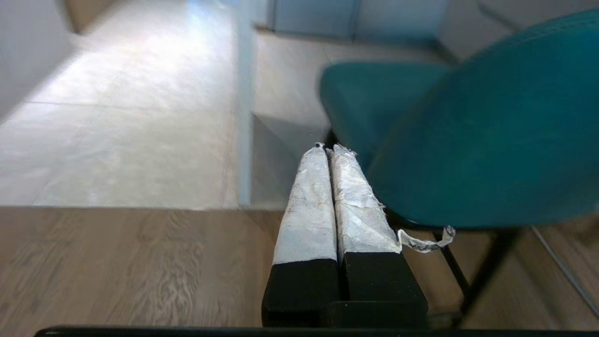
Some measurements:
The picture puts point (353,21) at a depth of 227 centimeters.
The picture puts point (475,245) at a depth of 109 centimeters.
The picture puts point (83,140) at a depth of 119 centimeters.
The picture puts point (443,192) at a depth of 35 centimeters.
